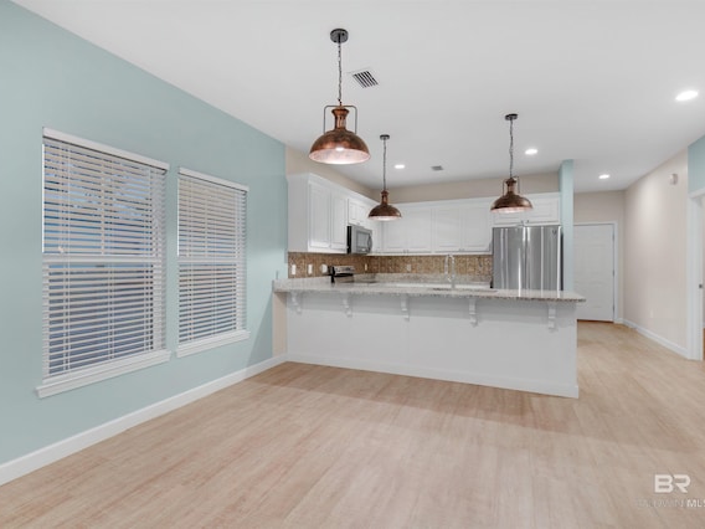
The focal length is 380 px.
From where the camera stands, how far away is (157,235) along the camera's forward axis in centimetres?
318

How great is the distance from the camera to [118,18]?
2393 mm

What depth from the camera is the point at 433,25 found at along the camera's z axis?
2.49m

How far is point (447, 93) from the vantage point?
348 centimetres

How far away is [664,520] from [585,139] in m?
4.17

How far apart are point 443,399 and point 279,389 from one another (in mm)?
1603

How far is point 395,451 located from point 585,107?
11.9 ft

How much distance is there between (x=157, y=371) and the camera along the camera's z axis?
3139 millimetres

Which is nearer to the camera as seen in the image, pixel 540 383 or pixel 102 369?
pixel 102 369

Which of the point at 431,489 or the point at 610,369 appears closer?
the point at 431,489

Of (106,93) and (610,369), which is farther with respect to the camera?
(610,369)

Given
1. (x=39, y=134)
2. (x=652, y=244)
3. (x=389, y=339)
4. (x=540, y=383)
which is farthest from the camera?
(x=652, y=244)

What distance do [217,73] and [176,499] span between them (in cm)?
304

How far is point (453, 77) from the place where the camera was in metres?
3.18

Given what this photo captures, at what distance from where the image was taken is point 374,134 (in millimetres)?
4570

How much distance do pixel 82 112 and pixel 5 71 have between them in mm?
443

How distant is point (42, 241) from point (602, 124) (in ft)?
17.2

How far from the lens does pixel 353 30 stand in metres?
2.53

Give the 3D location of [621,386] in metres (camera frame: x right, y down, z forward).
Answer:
(2.76, 1.26, 4.02)

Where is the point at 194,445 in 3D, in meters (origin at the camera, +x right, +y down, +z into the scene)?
(-1.11, 1.27, 2.65)

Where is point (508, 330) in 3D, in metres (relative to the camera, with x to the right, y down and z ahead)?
(1.56, 0.67, 3.91)

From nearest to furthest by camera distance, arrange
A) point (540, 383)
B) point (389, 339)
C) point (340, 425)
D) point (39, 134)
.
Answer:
point (39, 134), point (340, 425), point (540, 383), point (389, 339)

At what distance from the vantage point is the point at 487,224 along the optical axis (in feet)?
21.0
